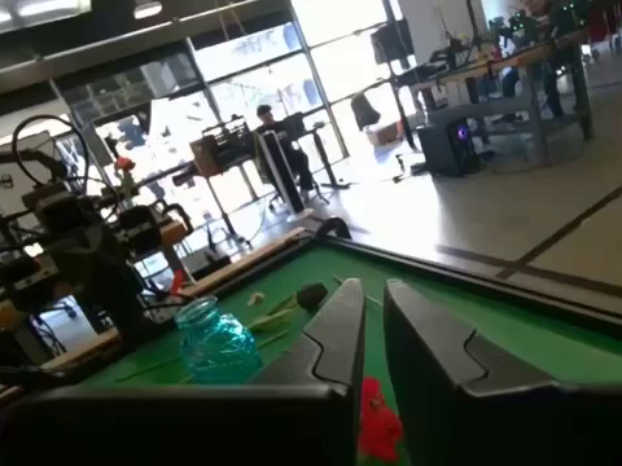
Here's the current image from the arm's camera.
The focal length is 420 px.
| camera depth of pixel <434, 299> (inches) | 20.2 |
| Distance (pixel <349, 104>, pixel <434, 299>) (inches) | 180.2 |
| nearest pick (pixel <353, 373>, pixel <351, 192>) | pixel <353, 373> |
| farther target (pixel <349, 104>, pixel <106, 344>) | pixel <349, 104> |
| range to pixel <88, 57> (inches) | 166.9 |
